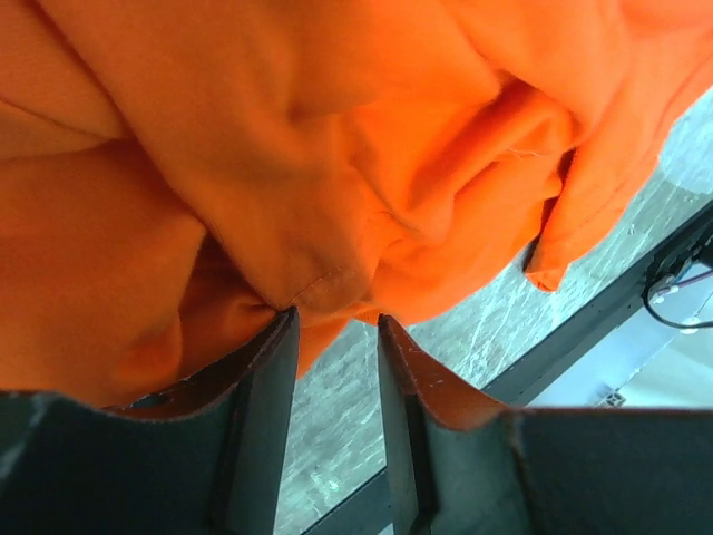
Looking through the camera, the orange cloth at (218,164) is about 4 inches away.
Centering the tool tip on the orange cloth calls for a sideways translation of 1 inch to the left.
